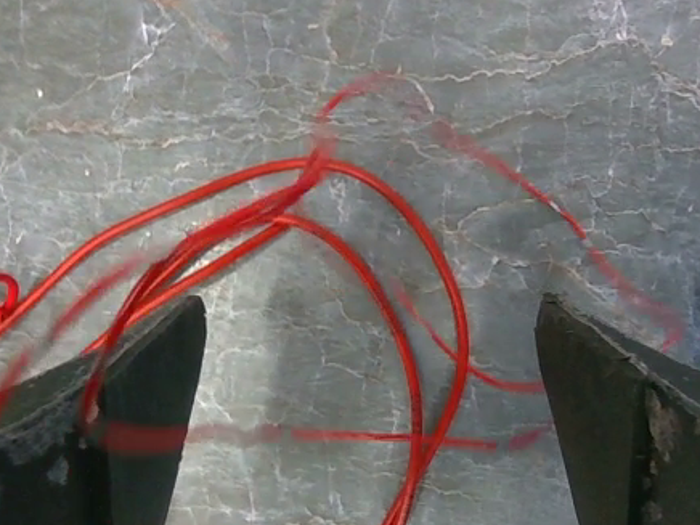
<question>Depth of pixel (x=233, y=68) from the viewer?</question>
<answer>Around 0.191 m</answer>
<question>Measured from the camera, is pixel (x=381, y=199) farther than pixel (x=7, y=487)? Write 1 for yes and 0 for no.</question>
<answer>1</answer>
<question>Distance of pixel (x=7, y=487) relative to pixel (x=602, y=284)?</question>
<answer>Around 0.159 m</answer>
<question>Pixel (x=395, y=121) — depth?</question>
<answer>Around 0.188 m</answer>
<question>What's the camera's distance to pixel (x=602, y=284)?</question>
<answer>Around 0.183 m</answer>
